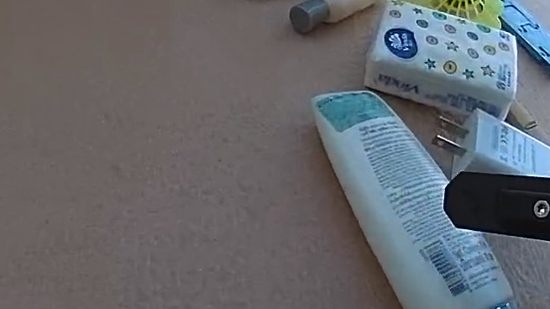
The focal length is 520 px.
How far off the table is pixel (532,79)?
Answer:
It's 0.0 cm up.
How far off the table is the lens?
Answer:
It's 17.8 cm up.
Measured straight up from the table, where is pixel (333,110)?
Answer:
Its height is 1.9 cm.
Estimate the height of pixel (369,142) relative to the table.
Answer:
Its height is 2.3 cm.
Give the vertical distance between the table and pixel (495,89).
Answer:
It's 3.4 cm up.
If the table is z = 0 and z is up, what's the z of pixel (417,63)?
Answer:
It's 2.7 cm up.
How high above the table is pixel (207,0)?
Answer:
It's 0.0 cm up.
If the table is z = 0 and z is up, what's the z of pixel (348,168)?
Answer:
Its height is 1.9 cm.
